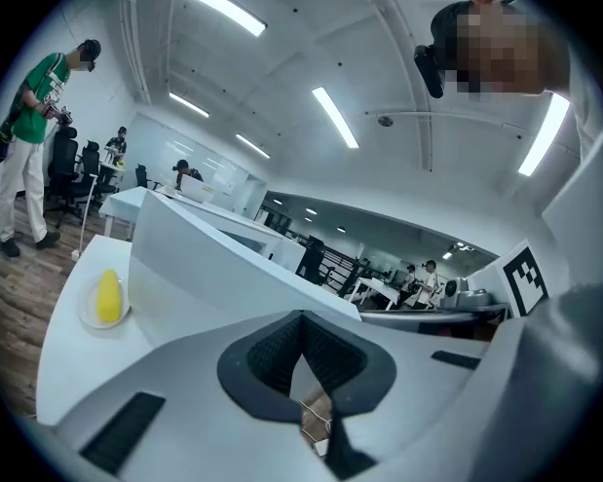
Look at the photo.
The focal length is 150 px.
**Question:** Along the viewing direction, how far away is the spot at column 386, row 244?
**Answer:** In camera coordinates, the spot at column 386, row 244 has a depth of 4.54 m.

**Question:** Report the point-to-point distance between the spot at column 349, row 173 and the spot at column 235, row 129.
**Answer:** The real-world distance between the spot at column 349, row 173 and the spot at column 235, row 129 is approximately 4.14 m.

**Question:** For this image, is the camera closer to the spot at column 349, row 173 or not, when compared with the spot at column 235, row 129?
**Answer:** Yes

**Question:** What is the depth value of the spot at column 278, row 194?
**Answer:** The image puts the spot at column 278, row 194 at a depth of 5.18 m.

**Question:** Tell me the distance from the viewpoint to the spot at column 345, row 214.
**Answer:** The spot at column 345, row 214 has a depth from the camera of 4.96 m.

